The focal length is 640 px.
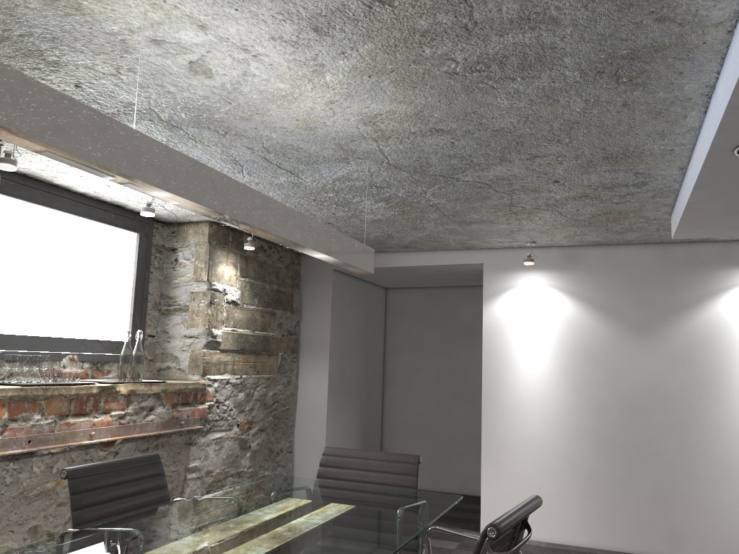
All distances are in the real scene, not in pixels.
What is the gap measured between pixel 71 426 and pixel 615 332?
140 inches

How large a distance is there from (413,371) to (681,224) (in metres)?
3.56

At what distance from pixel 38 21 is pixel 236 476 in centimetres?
348

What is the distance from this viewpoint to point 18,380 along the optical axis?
3332mm

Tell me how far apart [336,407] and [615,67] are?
410 cm

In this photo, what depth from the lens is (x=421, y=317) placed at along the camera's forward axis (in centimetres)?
656

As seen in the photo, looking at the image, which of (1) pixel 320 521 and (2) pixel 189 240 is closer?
(1) pixel 320 521

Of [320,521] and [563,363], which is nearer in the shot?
[320,521]

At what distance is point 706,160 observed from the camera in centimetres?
236

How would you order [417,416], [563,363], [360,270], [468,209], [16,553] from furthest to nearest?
1. [417,416]
2. [563,363]
3. [468,209]
4. [360,270]
5. [16,553]

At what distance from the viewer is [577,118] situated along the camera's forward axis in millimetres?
2359

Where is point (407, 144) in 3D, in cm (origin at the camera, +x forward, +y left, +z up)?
(270, -16, 56)

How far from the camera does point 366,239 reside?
4.81 meters

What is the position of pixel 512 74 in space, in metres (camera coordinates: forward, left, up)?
(2.02, -0.45, 0.64)

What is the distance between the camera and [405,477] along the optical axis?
2.77 metres

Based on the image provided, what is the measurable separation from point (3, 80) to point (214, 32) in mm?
796

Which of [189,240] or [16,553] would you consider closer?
[16,553]

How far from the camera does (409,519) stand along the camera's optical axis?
217 cm

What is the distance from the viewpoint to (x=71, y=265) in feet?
12.1

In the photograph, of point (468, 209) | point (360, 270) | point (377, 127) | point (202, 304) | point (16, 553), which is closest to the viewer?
point (16, 553)

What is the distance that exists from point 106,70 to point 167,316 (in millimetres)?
2517

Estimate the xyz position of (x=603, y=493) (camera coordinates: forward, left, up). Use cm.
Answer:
(449, -164, -152)

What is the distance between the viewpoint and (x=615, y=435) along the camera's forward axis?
4512 millimetres
